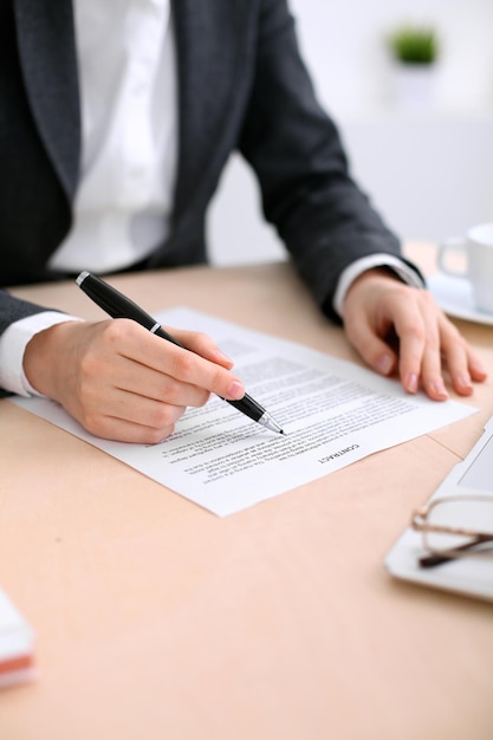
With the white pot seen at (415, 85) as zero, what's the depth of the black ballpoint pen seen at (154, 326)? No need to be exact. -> Roughly -126 cm.
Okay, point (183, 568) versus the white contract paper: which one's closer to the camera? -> Point (183, 568).
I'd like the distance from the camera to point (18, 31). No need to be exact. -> Roughly 97 cm.
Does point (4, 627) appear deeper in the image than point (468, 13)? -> No.
